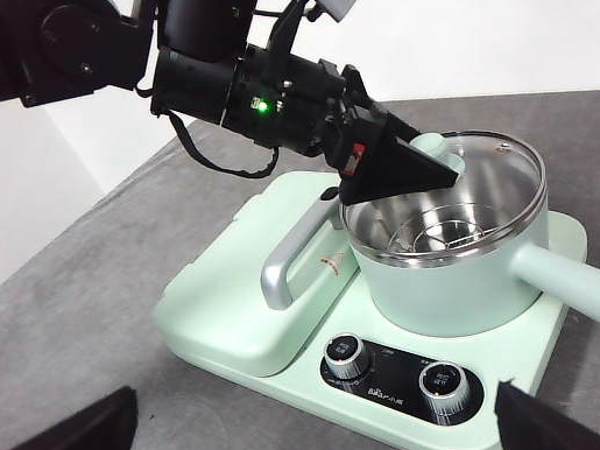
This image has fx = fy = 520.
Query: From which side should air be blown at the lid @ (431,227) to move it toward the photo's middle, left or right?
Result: right
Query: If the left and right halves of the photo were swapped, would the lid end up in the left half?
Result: yes
